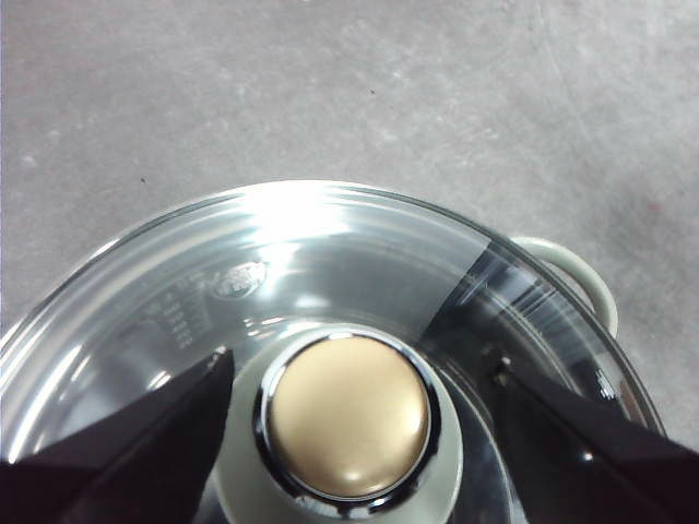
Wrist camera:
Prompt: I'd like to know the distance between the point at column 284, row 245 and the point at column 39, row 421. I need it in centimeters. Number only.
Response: 11.0

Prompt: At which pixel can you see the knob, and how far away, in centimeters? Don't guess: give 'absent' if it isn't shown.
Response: column 347, row 409, 12.0 cm

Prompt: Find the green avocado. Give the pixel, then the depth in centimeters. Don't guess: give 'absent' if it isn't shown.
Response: absent

